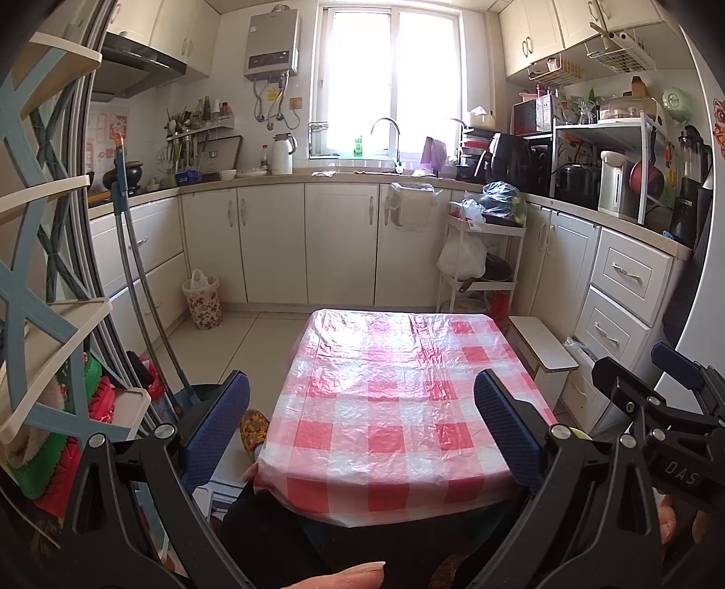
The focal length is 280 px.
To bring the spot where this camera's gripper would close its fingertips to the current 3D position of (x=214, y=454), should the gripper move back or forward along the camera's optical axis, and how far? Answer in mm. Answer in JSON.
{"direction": "back", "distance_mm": 54}

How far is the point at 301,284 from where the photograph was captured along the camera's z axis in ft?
4.890

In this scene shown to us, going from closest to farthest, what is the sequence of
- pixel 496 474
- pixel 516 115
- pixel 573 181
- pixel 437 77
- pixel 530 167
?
pixel 496 474
pixel 573 181
pixel 530 167
pixel 516 115
pixel 437 77

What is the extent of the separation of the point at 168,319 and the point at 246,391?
1.485 m

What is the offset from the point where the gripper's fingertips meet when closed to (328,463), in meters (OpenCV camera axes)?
(-0.043, 0.198, 0.203)

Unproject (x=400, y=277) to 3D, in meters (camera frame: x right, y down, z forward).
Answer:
(0.210, -0.090, 1.451)

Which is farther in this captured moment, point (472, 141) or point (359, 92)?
point (359, 92)

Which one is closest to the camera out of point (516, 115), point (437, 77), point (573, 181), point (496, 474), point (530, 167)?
point (496, 474)

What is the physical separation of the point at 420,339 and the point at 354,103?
1.728 meters

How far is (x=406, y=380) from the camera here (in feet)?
1.679

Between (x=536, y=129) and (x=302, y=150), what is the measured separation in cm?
149.6

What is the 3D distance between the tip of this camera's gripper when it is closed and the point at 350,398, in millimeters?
363

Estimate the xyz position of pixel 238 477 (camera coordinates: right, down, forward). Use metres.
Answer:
(-0.367, 0.552, 0.651)

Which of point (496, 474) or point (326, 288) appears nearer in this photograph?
point (496, 474)

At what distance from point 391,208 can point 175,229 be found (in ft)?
3.800

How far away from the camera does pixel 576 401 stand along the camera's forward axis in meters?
0.737

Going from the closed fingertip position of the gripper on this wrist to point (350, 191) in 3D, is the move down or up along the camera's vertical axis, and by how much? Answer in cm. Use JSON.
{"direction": "up", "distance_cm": 53.2}

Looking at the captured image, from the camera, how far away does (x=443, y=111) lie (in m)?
1.596

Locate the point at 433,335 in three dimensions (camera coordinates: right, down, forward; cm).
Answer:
(17.9, 9.9, 65.8)

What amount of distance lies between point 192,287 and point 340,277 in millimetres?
802

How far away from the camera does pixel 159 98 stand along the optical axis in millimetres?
1226

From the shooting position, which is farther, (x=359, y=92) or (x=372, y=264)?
(x=359, y=92)

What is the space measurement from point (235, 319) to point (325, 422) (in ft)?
4.192

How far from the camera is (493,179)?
124.8 centimetres

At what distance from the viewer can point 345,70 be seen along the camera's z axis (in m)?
1.501

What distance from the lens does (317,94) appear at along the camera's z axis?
1.559 metres

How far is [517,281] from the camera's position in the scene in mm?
1273
